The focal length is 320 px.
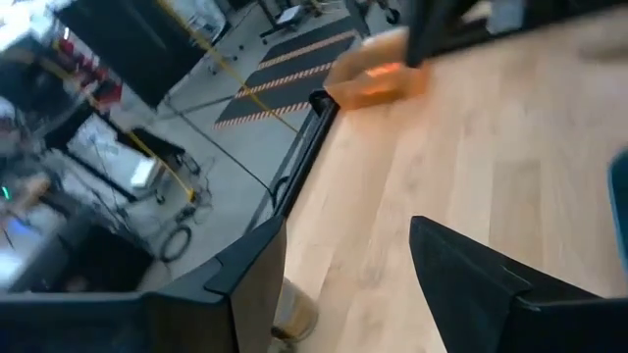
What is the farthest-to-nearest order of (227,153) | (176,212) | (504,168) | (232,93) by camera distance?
(232,93) > (227,153) > (176,212) > (504,168)

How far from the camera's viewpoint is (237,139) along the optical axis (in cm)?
287.0

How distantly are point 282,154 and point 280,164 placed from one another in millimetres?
100

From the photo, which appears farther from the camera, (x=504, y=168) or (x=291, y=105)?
(x=291, y=105)

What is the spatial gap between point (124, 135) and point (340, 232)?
2.982 meters

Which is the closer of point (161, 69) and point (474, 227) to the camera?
point (474, 227)

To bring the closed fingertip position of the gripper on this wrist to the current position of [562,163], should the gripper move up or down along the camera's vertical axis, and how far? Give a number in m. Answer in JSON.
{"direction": "up", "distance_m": 0.037}

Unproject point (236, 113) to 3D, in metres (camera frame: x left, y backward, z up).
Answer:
(0.829, -3.320, 0.691)

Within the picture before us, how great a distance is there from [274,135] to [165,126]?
96.20 inches

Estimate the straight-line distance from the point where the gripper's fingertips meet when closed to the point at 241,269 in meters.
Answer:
0.049

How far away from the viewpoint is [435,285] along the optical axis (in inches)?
3.44

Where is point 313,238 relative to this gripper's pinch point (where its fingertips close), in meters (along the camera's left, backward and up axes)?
(0.014, -0.362, -0.069)

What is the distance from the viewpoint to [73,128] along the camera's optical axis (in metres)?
2.464

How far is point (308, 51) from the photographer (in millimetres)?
3411

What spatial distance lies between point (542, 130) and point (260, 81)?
3449 mm

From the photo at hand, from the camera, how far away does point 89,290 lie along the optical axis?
190.9cm

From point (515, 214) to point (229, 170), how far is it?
2.428 meters

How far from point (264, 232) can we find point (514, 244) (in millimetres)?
325

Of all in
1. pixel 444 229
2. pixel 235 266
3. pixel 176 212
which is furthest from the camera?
pixel 176 212

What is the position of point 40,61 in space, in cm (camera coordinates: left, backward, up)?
(196.6, -224.6, 84.3)

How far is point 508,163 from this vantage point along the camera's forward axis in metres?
0.389

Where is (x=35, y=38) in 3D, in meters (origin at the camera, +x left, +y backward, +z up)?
(2.038, -2.290, 1.023)

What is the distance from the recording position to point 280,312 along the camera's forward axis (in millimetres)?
336

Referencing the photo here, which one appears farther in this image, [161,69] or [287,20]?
[161,69]

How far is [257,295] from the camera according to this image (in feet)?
0.245

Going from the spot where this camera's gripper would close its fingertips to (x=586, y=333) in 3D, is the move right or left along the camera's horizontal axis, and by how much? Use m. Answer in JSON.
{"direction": "right", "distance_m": 0.028}

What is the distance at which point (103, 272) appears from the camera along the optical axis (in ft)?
6.482
